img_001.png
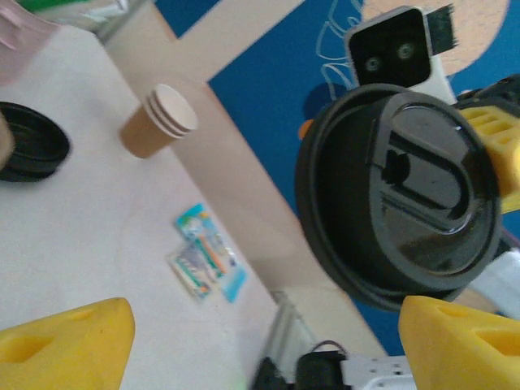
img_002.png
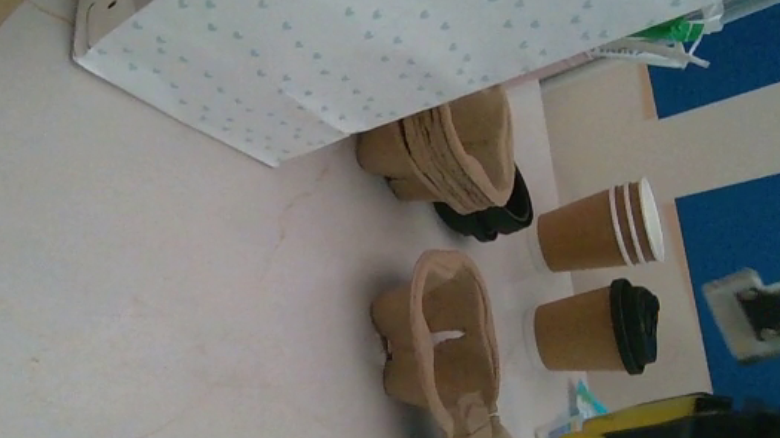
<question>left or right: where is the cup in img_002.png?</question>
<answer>right</answer>
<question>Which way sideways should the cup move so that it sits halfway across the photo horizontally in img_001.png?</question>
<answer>right</answer>
